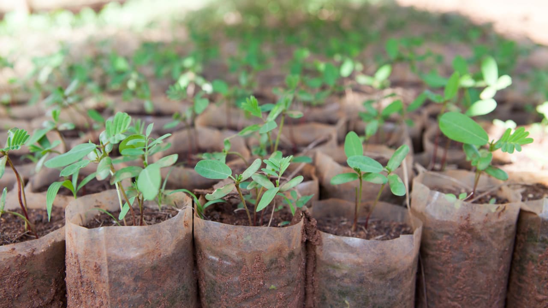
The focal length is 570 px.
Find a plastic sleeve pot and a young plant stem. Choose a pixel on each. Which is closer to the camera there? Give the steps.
Plastic sleeve pot: pixel (129, 258), depth ~ 36.5 cm
Young plant stem: pixel (21, 195), depth ~ 41.0 cm
Depths: 36.5 < 41.0
Answer: plastic sleeve pot
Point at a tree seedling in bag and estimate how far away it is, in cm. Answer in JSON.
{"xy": [107, 165], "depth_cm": 34.0}
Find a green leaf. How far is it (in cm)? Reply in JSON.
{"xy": [70, 155], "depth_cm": 32.6}
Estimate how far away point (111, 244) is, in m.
0.362
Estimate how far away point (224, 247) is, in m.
0.380
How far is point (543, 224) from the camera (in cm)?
41.8
